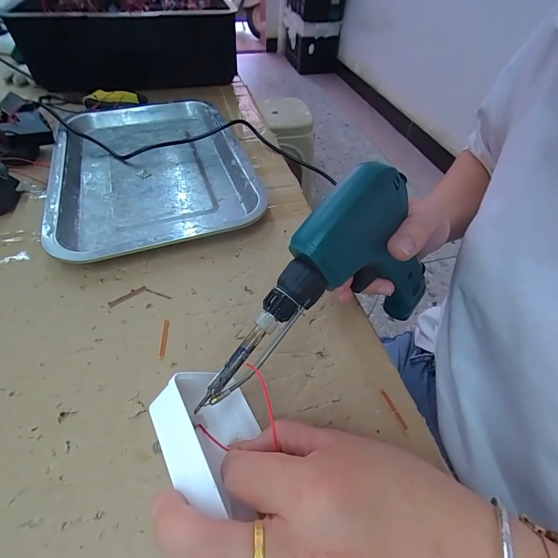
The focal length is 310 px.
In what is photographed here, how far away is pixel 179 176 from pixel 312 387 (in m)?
0.288

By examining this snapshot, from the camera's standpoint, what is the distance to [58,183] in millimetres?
333

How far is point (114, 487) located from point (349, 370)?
0.162m

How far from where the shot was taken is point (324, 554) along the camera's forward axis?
108mm

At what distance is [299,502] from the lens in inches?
4.66

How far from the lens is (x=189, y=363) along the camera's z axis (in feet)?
0.754

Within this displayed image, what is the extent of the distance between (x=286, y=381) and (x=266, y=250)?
5.20 inches

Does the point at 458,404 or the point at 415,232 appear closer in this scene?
the point at 415,232

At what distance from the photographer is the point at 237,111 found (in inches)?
20.08

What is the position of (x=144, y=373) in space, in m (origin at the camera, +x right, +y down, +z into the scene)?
(-0.095, 0.067, 0.223)

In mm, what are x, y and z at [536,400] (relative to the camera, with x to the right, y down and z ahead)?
(148, 70, 180)

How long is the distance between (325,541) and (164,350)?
16.4cm

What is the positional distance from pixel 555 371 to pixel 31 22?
71.4 centimetres

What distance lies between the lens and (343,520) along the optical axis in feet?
0.374

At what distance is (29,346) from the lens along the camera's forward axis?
0.232 meters

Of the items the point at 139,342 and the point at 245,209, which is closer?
the point at 139,342

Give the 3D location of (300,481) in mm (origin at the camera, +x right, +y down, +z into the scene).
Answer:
(9, 79, 122)

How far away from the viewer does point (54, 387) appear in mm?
214

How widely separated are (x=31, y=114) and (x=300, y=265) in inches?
19.77

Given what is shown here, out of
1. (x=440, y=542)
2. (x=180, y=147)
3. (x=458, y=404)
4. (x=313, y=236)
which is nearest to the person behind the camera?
(x=440, y=542)

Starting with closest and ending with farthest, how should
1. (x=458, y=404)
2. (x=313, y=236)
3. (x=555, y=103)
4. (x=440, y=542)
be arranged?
(x=440, y=542) → (x=313, y=236) → (x=555, y=103) → (x=458, y=404)

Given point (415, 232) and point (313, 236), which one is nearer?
point (313, 236)

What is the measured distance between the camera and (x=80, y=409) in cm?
20.6
